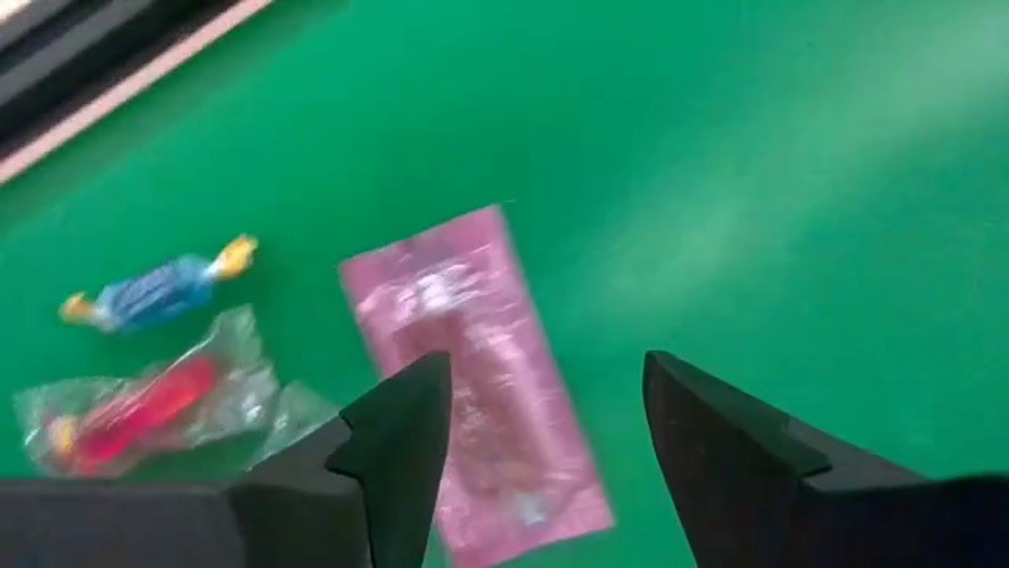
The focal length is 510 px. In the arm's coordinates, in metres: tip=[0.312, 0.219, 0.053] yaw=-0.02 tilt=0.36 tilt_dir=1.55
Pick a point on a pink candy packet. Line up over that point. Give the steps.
Pink candy packet: at (435, 286)
Spot straight below the gripper: (539, 347)
Offset right in the image ≈ -0.033 m
Offset up in the image ≈ 0.020 m
Image right, in the arm's axes = (cos(yaw), sin(yaw)) = (cos(-0.02), sin(-0.02)) = (1.000, -0.020)
Image up, in the arm's axes = (-sin(yaw), cos(yaw)) = (0.020, 1.000)
Move = offset right × image right + offset up × image up = -0.033 × (1.000, -0.020) + 0.020 × (0.020, 1.000) = (-0.033, 0.021) m
Goal = tip + move = (0.312, 0.219) + (-0.033, 0.021) = (0.279, 0.240) m
Length of the move = √((-0.033)² + 0.021²) = 0.039 m
Lined up before moving (within 0.02 m)? 0.039 ≥ 0.02, so no
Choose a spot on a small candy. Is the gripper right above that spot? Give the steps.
Small candy: at (148, 298)
Spot straight below the gripper: (539, 347)
Offset right in the image ≈ -0.122 m
Offset up in the image ≈ 0.017 m
Image right, in the arm's axes = (cos(yaw), sin(yaw)) = (cos(-0.02), sin(-0.02)) = (1.000, -0.020)
Image up, in the arm's axes = (-sin(yaw), cos(yaw)) = (0.020, 1.000)
Move = offset right × image right + offset up × image up = -0.122 × (1.000, -0.020) + 0.017 × (0.020, 1.000) = (-0.122, 0.019) m
Goal = tip + move = (0.312, 0.219) + (-0.122, 0.019) = (0.190, 0.238) m
Length of the move = √((-0.122)² + 0.019²) = 0.123 m
Lined up (within 0.02 m)? 0.123 ≥ 0.02, so no
